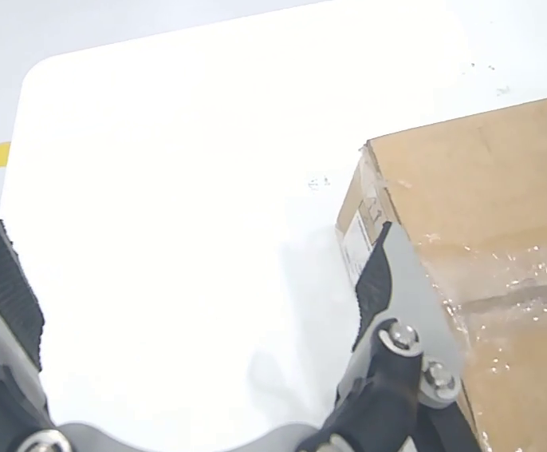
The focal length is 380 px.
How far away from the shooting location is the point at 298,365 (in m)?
0.385

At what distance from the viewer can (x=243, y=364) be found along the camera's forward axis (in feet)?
1.259

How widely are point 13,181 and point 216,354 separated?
0.352 m

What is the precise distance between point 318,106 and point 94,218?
30.8 centimetres

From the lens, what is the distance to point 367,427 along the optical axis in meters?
0.073

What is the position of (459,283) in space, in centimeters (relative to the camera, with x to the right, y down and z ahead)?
(10.6, 3.3, 24.5)

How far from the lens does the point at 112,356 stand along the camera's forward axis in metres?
0.383

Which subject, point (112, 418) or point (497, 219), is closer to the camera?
point (497, 219)

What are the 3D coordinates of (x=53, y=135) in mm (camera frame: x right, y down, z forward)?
(-302, -126, 475)

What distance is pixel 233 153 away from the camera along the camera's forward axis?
0.463m

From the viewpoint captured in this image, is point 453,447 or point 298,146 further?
point 298,146

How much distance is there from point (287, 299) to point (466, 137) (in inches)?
8.53

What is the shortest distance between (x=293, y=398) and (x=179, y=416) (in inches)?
4.35

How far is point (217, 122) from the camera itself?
0.477 m

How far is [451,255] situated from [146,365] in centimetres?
29.6

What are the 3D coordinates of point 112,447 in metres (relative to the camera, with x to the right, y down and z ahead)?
(-0.026, 0.037, 0.060)

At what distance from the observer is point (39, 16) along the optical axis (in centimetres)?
139.2

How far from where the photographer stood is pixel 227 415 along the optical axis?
36.8 centimetres

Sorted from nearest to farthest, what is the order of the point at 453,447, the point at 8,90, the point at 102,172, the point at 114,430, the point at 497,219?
the point at 453,447 → the point at 497,219 → the point at 114,430 → the point at 102,172 → the point at 8,90

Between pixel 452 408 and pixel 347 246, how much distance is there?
302 millimetres

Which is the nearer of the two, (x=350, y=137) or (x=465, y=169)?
(x=465, y=169)

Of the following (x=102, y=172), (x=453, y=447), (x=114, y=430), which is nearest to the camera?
(x=453, y=447)

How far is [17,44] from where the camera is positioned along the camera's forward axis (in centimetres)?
133.9
